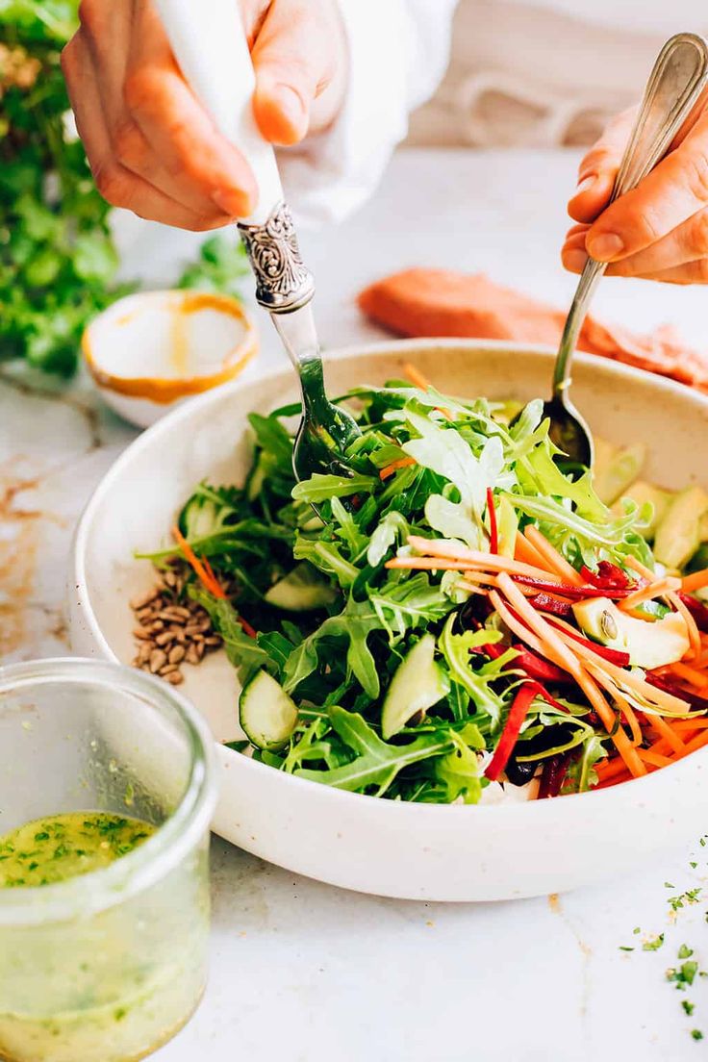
Q: Please tell me the depth of the pile of sunflower seeds as seen from the camera.
A: 64.4 centimeters
Q: How far away does the surface at column 50, row 382 sit from the point where this was shot?
A: 84.1 centimeters
Q: the depth at the avocado slice at column 634, row 633?
A: 57.5 centimeters
Q: Check if the small white bowl at column 166, row 349 is closer to camera than the cucumber slice at column 413, row 687. Return a boolean.
A: false
Q: Need depth of the shredded carrot at column 574, row 670 from the camera.
A: 55.3 centimeters
Q: Say the depth of the surface at column 302, row 595.
A: 62.8 centimeters
Q: How far away from the viewer does the surface at column 264, row 700 sit?
A: 57.1 centimeters
